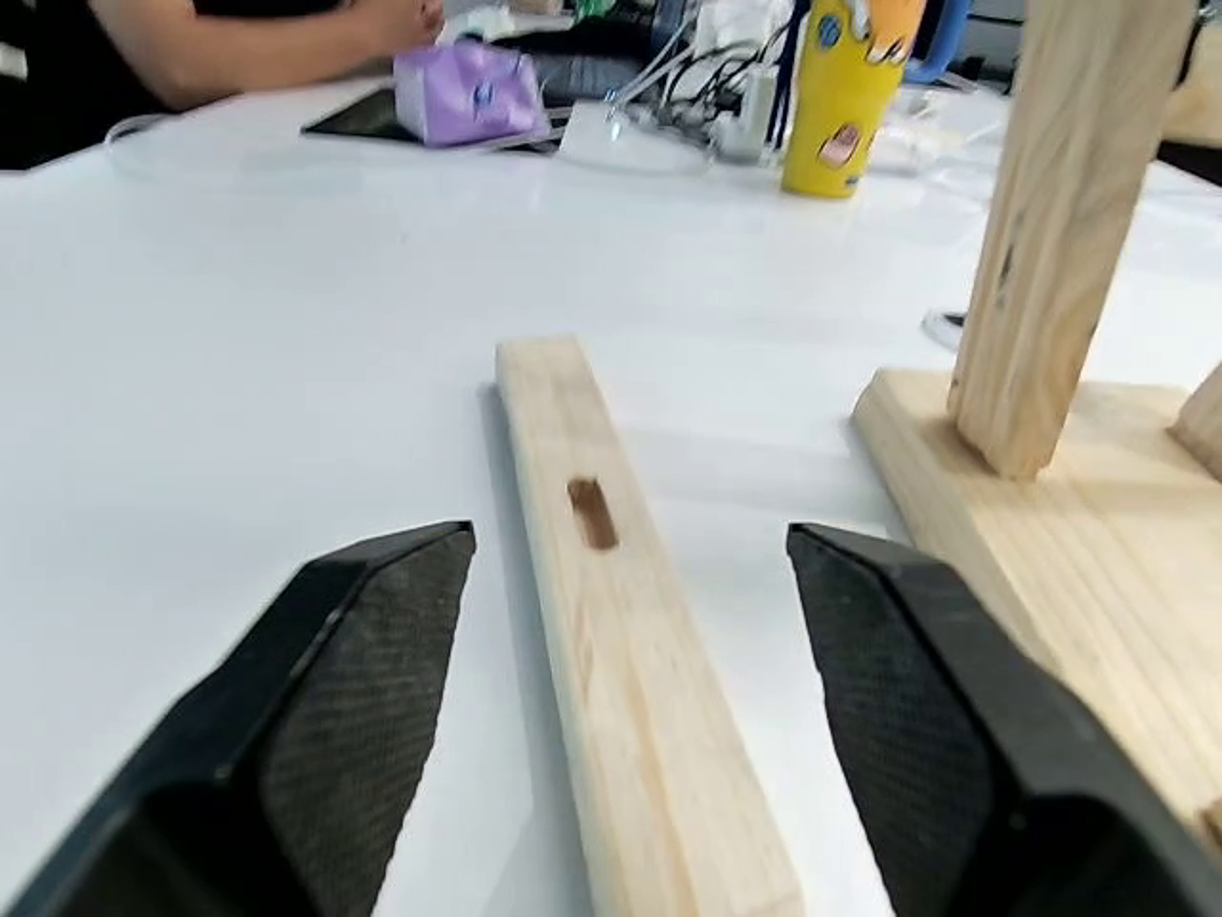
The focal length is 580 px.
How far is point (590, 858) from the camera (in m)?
0.11
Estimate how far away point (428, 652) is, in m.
0.08
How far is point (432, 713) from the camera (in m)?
0.08
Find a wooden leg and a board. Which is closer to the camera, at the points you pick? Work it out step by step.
Wooden leg: at (1100, 58), depth ~ 13.2 cm
Board: at (680, 839), depth ~ 10.6 cm
Compare the depths: 10.6 < 13.2
Answer: board
